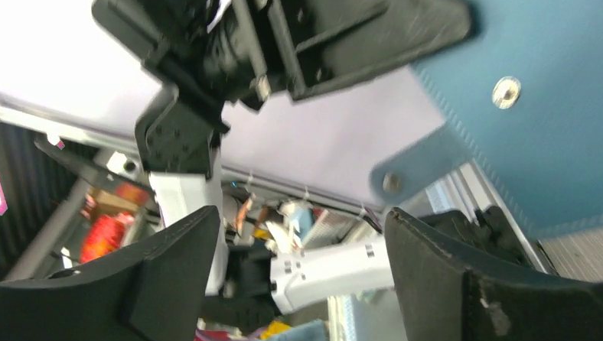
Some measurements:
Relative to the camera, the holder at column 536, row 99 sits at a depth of 10 cm.
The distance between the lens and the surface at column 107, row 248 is 348 cm.
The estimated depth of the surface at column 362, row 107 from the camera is 63 cm.
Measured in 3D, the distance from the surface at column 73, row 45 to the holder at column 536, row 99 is 66 cm.
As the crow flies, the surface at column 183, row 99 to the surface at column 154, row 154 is 5 cm.
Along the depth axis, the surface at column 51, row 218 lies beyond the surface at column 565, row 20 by 357 cm.
